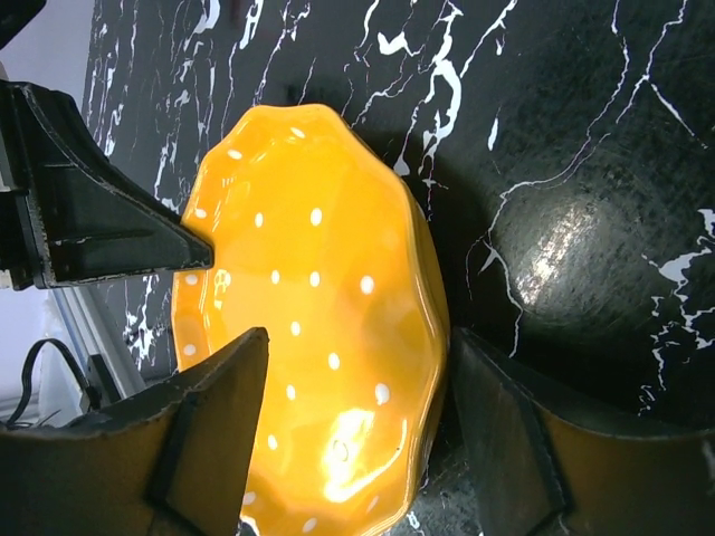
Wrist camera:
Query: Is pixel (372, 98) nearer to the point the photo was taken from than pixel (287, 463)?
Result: Yep.
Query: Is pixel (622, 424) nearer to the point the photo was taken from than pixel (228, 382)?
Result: Yep.
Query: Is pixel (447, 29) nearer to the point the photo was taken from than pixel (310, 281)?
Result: Yep.
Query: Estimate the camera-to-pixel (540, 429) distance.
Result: Around 71 millimeters.
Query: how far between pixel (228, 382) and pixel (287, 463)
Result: Around 131 millimeters.
